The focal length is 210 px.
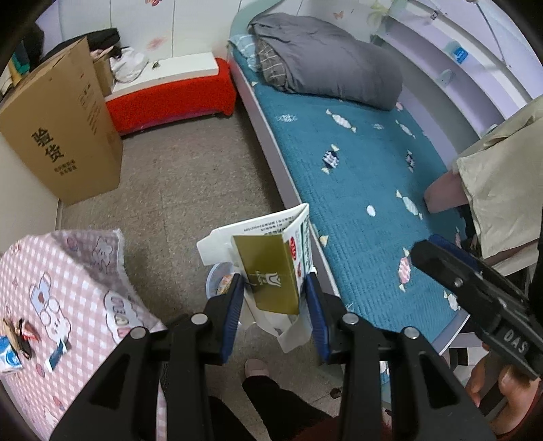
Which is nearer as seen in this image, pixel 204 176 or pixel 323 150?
pixel 323 150

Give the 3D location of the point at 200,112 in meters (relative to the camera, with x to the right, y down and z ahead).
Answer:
(-0.464, -0.728, 1.128)

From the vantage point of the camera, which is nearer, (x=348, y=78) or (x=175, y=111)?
(x=348, y=78)

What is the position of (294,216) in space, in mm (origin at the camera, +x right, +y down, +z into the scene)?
(11, -6, 114)

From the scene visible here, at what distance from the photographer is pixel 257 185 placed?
114.1 cm

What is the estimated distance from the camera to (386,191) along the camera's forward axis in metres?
0.766

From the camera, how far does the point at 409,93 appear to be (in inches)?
43.36

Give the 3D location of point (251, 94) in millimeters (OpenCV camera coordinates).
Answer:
(-108, -652, 876)

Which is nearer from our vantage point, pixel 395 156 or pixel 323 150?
pixel 323 150

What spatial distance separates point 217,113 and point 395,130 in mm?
1180

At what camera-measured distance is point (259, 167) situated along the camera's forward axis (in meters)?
1.188

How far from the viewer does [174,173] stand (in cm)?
105.8

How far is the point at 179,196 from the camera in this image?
1.020 meters

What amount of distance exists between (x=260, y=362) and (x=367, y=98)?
1466mm

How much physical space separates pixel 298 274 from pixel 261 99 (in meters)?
0.941

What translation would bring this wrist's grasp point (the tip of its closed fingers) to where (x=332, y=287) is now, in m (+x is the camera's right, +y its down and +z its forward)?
(0.184, 0.152, 0.477)

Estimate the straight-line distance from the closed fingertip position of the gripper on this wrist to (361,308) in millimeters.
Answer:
550

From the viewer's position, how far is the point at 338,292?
0.595 meters

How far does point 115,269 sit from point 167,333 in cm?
53.9

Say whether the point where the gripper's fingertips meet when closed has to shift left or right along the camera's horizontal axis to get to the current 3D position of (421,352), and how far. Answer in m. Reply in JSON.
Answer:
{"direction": "right", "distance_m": 0.054}

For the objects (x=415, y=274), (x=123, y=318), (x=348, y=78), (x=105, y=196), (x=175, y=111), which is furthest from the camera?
(x=175, y=111)

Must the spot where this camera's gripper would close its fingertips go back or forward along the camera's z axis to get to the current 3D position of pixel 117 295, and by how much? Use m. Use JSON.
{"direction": "forward", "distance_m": 0.104}

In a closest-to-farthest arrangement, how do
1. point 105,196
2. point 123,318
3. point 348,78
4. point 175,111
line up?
point 123,318 → point 348,78 → point 105,196 → point 175,111

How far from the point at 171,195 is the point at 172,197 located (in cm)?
1.1

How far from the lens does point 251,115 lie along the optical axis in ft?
3.067

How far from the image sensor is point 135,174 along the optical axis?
3.288ft

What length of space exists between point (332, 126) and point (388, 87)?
1.720ft
